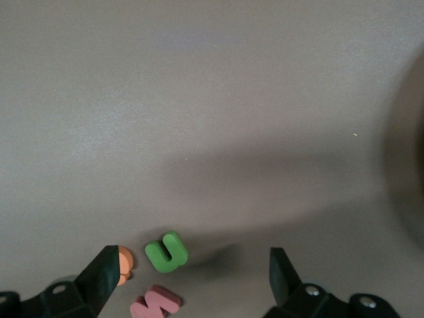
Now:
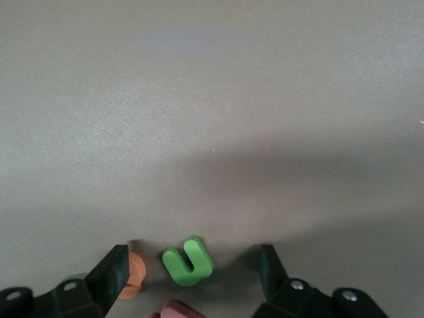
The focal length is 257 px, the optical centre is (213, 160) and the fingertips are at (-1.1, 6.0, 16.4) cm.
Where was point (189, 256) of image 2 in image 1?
[167, 248]
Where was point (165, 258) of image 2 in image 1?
[148, 249]
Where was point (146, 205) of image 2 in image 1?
[131, 206]
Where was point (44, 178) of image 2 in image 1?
[42, 185]
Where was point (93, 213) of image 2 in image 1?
[86, 214]
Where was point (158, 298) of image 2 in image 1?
[143, 283]
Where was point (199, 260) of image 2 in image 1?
[175, 251]
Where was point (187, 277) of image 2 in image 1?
[166, 265]
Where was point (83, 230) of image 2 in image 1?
[77, 229]
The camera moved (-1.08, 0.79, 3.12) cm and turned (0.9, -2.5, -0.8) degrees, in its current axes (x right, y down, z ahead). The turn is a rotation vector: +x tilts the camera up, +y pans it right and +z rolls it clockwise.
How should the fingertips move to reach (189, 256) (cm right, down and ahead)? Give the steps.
Match in image 1: (167, 248)
Lens distortion: small
Corrected for the turn = (167, 248) rotated by (-0.9, 2.5, 0.8) degrees = (177, 251)
Parallax in x = 177 - 189 = -12 px
Pixels from centre = 177 - 213 = -36 px
Depth = (focal length × move right - pixels from centre × move ahead) / parallax = (257 × (-1.08) - (-36) × 3.12) / (-12) = (-277.56 - (-112.32)) / (-12) = -165.24 / (-12) = 13.8 cm
Right of the camera = (x - centre x) × depth / focal length = (189 - 213) × 13.8 / 257 = -1.3 cm
Down from the camera = (y - centre y) × depth / focal length = (256 - 160) × 13.8 / 257 = 5.2 cm
Offset = (right, down, depth) - fingertips = (-1.3, 5.2, 13.8) - (-1.1, 6.0, 16.4) = (-0.2, -0.8, -2.6) cm
Between the fingers? maybe
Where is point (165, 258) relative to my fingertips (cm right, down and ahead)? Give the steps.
Match in image 1: (148, 249)
Lens distortion: small
Corrected for the turn = (148, 249) rotated by (-0.9, 2.5, 0.8) degrees = (158, 252)
Parallax in x = 158 - 165 = -7 px, too small to triangulate
Estimated depth ≈ 14.7 cm
Right of the camera = (x - centre x) × depth / focal length = (165 - 213) × 14.7 / 257 = -2.7 cm
Down from the camera = (y - centre y) × depth / focal length = (258 - 160) × 14.7 / 257 = 5.6 cm
Offset = (right, down, depth) - fingertips = (-2.7, 5.6, 14.7) - (-1.1, 6.0, 16.4) = (-1.6, -0.4, -1.7) cm
Between the fingers? yes
